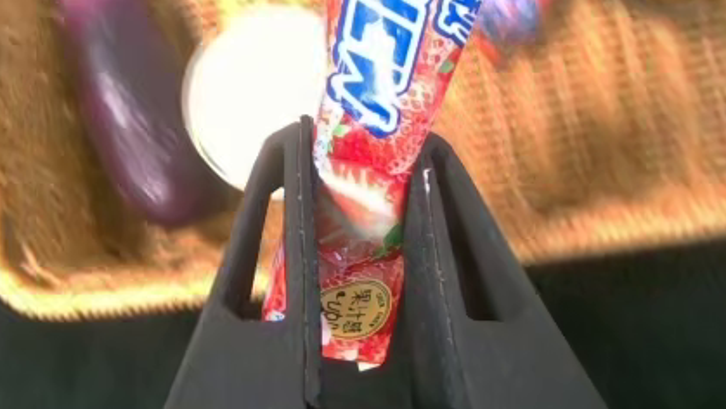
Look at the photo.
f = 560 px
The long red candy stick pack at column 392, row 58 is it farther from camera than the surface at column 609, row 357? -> No.
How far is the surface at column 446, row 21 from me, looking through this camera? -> 91 mm.
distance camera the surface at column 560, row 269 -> 236 mm.
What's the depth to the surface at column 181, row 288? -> 175 mm.
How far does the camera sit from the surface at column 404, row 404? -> 237 mm.
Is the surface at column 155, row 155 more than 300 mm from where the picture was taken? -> No.
